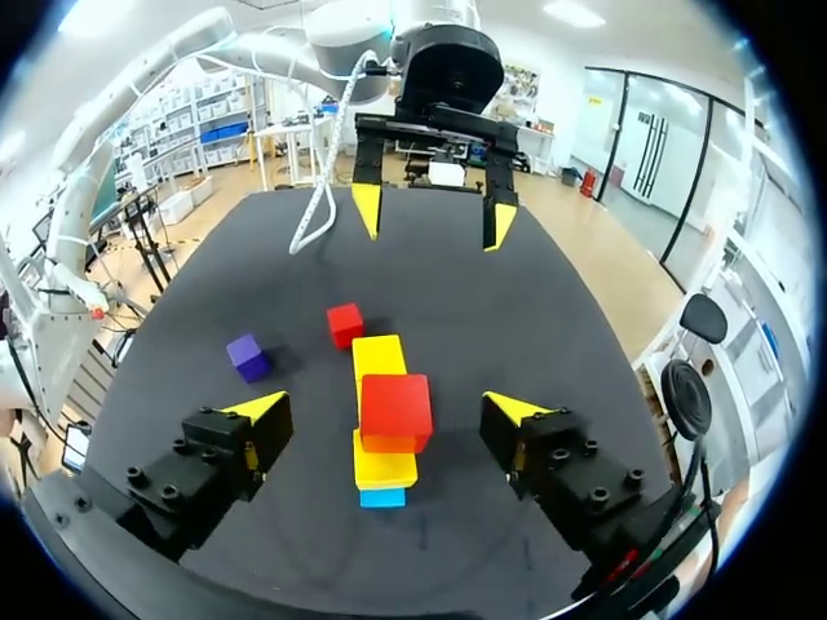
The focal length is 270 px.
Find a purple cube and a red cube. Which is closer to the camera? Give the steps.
Purple cube: pixel (251, 362), depth ≈ 22.3 cm
Red cube: pixel (345, 322), depth ≈ 26.1 cm
Comparison: 22.3 < 26.1
Answer: purple cube
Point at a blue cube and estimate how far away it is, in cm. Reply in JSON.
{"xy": [389, 497], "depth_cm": 14.8}
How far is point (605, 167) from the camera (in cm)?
285.6
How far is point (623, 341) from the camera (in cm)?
124.6
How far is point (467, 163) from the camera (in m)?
3.310
